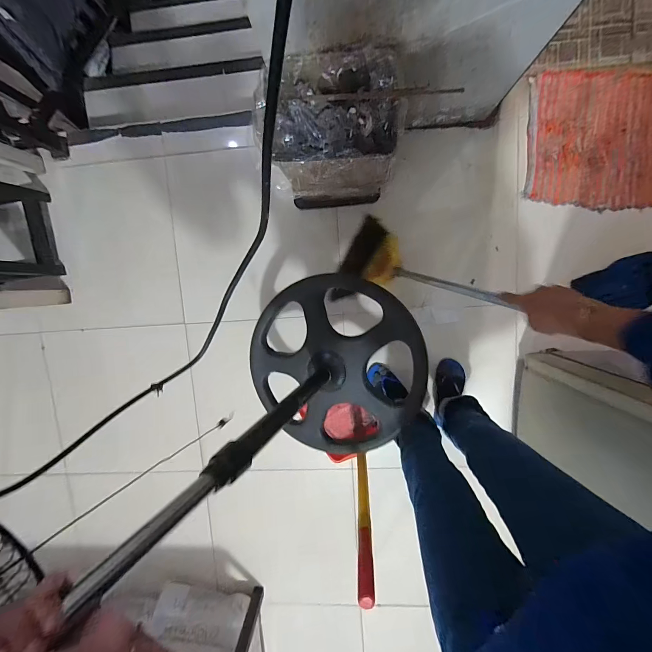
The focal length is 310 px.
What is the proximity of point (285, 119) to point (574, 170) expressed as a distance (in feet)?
3.154

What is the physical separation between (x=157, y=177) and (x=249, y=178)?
34.2 cm

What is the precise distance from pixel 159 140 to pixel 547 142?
132.0 centimetres

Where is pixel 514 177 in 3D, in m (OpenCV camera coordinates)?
(0.634, -0.500, 1.053)

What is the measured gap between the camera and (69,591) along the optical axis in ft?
0.783

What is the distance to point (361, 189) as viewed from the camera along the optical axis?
91.1 centimetres

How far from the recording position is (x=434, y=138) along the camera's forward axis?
3.514 ft

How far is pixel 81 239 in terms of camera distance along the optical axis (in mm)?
1216

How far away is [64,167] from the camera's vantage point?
117.8cm

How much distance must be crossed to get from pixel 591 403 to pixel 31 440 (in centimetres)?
192.1

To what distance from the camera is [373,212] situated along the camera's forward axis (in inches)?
42.92

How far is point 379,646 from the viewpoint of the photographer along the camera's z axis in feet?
4.221

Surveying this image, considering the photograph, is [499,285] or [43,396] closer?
[499,285]

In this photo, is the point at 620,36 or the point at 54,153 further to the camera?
the point at 54,153

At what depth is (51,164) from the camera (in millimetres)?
1193

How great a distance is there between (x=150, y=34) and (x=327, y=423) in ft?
7.505

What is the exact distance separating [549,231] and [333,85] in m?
0.843

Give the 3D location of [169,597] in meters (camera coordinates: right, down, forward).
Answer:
(-0.619, 1.071, 1.235)

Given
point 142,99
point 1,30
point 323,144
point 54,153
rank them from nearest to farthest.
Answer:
point 323,144, point 1,30, point 54,153, point 142,99

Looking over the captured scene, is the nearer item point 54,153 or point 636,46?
point 636,46

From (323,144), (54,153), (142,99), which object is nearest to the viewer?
(323,144)

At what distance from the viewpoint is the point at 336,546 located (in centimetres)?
147.1

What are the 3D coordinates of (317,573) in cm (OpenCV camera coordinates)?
(-4.0, 112.6, 142.3)
